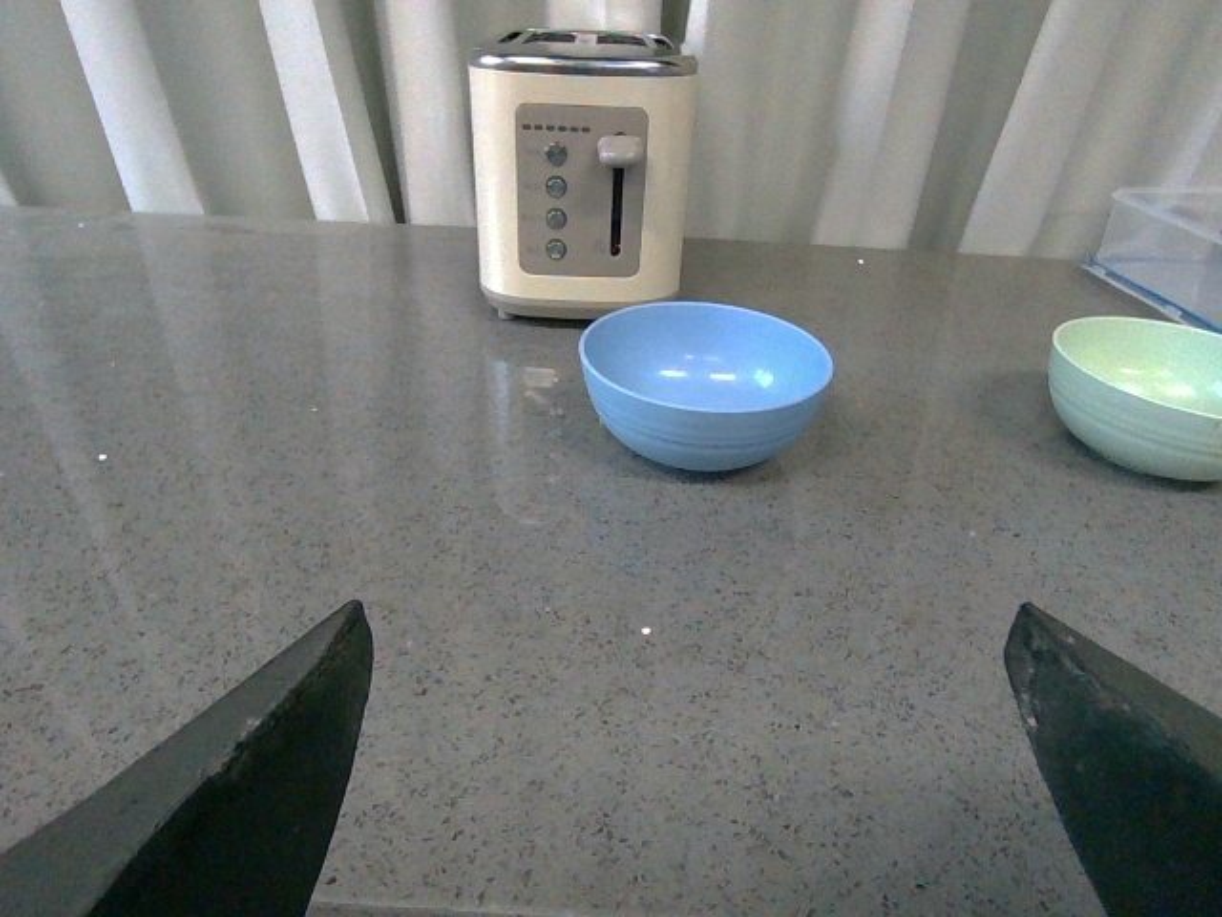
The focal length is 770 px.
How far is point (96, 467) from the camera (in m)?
0.398
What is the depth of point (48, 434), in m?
0.424
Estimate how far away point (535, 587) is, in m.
0.329
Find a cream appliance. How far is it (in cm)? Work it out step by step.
Location: (583, 115)
Edges: (476, 172), (686, 172)
Size in the image = 686 − 476 = 210 px
True size ≈ 14.2 cm
Distance from the camera = focal length × true size / size in the image = 770 × 14.2 / 210 = 52.1 cm
